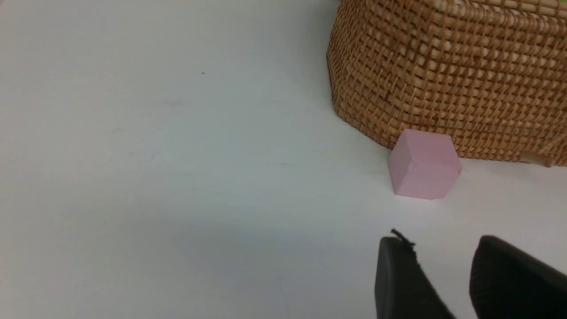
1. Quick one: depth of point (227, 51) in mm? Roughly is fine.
around 374 millimetres
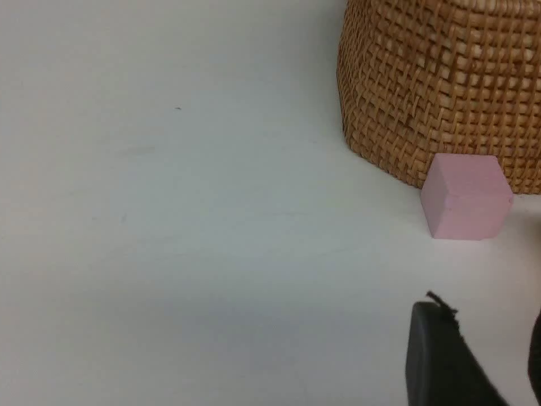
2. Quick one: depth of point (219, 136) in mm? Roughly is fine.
around 331 millimetres
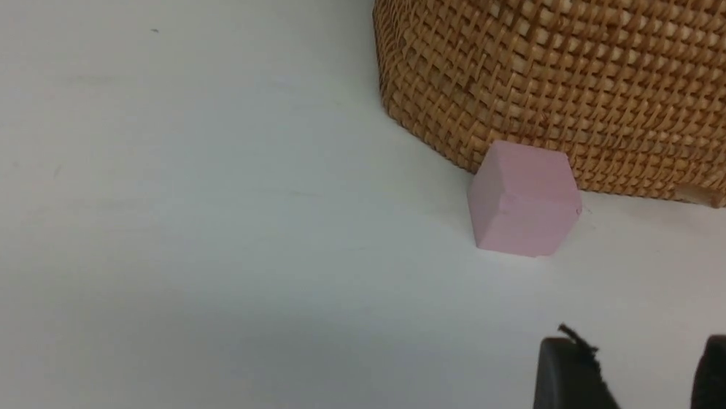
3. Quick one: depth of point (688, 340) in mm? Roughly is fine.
around 280 millimetres
